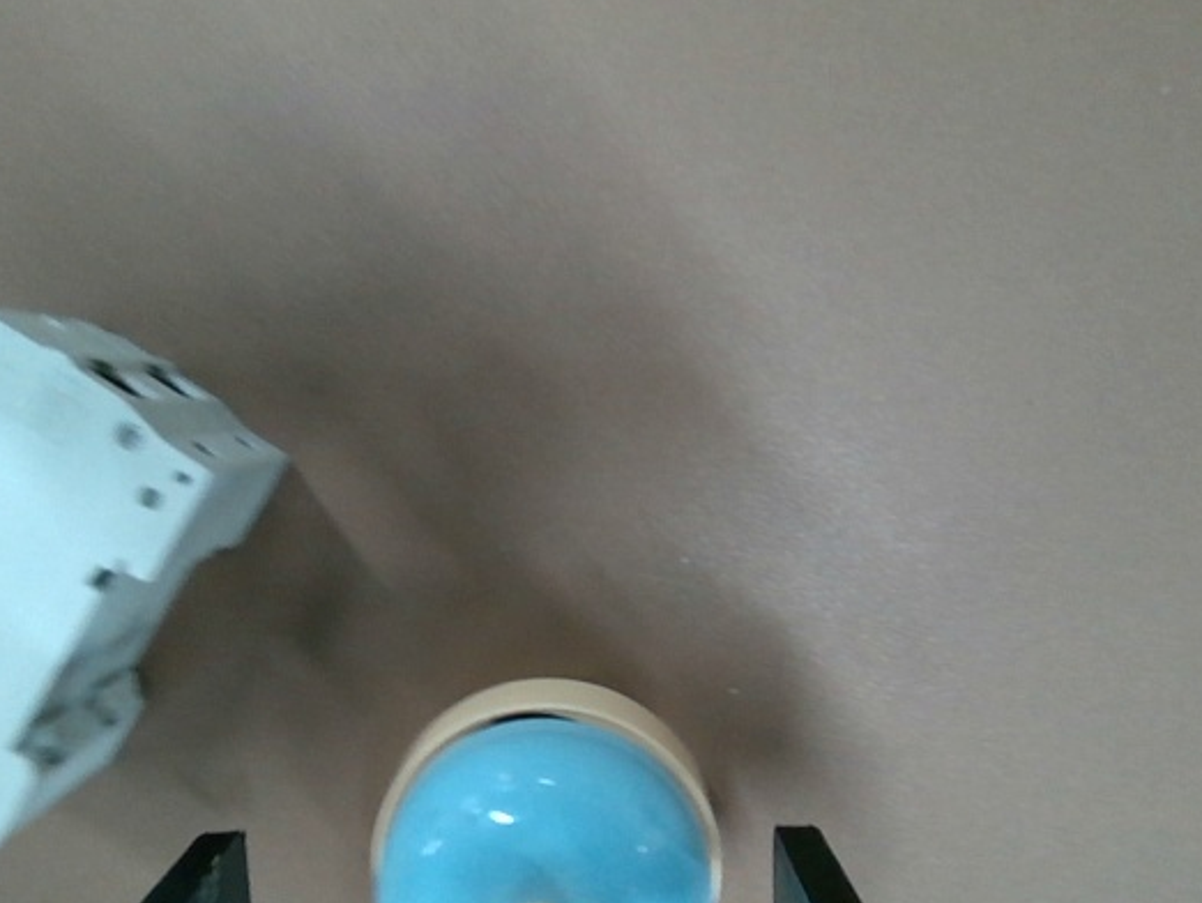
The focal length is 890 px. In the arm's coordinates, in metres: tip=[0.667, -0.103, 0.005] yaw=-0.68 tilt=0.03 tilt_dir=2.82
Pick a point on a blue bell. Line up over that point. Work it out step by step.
Blue bell: pixel (544, 890)
Where the gripper would land: (510, 844)
Offset right in the picture ≈ 0.007 m
Offset up in the picture ≈ 0.006 m, after correcting for the viewing angle (in raw pixels, the point is below the landing spot)
Picture right, in the arm's axes = (cos(yaw), sin(yaw)) = (cos(-0.68), sin(-0.68)) = (0.778, -0.629)
Picture up, in the arm's axes = (-sin(yaw), cos(yaw)) = (0.629, 0.778)
Move = offset right · picture right + offset up · picture up = 0.007 · (0.778, -0.629) + 0.006 · (0.629, 0.778) = (0.009, 0.000) m
Target = tip + move = (0.667, -0.103) + (0.009, 0.000) = (0.676, -0.103) m
Length of the move = √(0.009² + 0.000²) = 0.009 m
Lined up before the move (within 0.02 m)? 0.009 < 0.02, so yes
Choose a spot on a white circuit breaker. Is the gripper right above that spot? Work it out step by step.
White circuit breaker: pixel (1, 577)
Where the gripper would land: (510, 844)
Offset right in the picture ≈ -0.074 m
Offset up in the picture ≈ 0.055 m
Picture right, in the arm's axes = (cos(yaw), sin(yaw)) = (cos(-0.68), sin(-0.68)) = (0.778, -0.629)
Picture up, in the arm's axes = (-sin(yaw), cos(yaw)) = (0.629, 0.778)
Move = offset right · picture right + offset up · picture up = -0.074 · (0.778, -0.629) + 0.055 · (0.629, 0.778) = (-0.023, 0.089) m
Target = tip + move = (0.667, -0.103) + (-0.023, 0.089) = (0.644, -0.014) m
Length of the move = √((-0.023)² + 0.089²) = 0.092 m
Lined up (within 0.02 m)? 0.092 ≥ 0.02, so no
